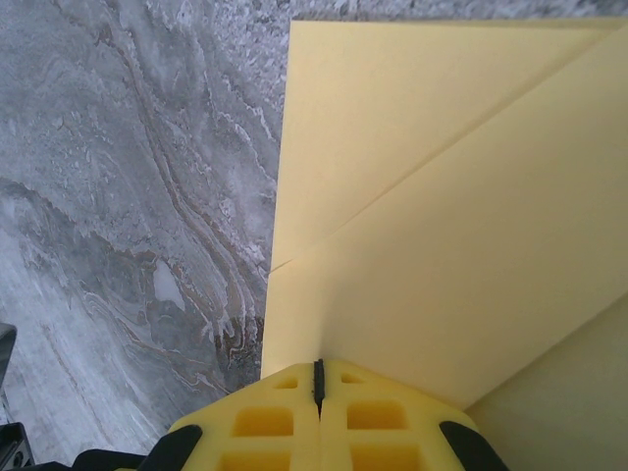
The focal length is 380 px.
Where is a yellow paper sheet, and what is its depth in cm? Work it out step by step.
Position in the image: (452, 225)
Edge pixels: (444, 24), (444, 397)
Apparent span = 397 - 24 = 373 px
True span ≈ 6.7 cm
Depth = focal length × true span / apparent span = 380 × 6.7 / 373 = 6.8 cm
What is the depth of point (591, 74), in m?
0.050
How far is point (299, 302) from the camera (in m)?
0.096
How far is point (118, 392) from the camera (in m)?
0.207
